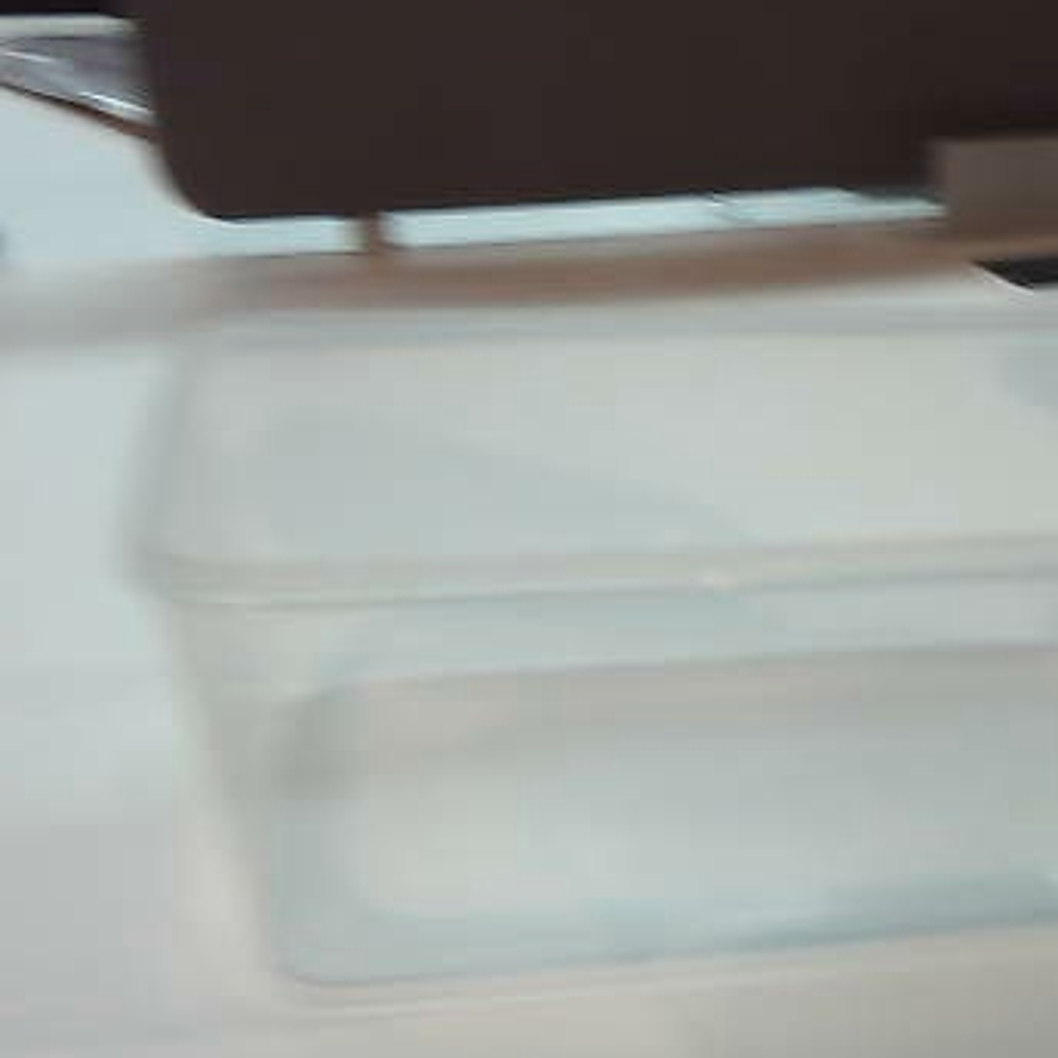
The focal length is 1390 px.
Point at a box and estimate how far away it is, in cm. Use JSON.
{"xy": [776, 638], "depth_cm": 43.6}
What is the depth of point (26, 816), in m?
0.343
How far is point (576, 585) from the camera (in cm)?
25.2
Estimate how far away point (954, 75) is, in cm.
77.7
